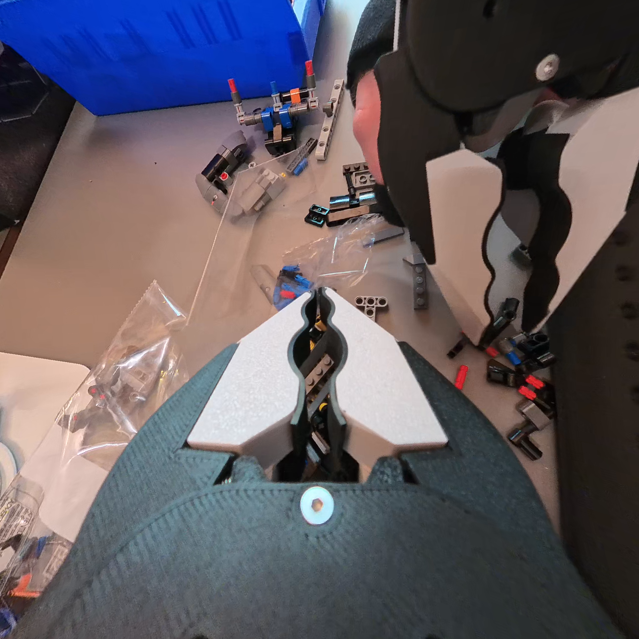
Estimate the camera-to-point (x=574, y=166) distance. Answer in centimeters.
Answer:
The range from the camera to point (x=574, y=166) is 9.3 cm.
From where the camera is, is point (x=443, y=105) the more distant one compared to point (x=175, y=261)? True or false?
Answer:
False.
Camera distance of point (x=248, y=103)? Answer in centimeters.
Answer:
The range from the camera to point (x=248, y=103) is 28.0 cm.
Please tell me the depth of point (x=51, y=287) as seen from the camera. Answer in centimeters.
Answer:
Looking through the camera, point (x=51, y=287) is about 27.0 cm away.
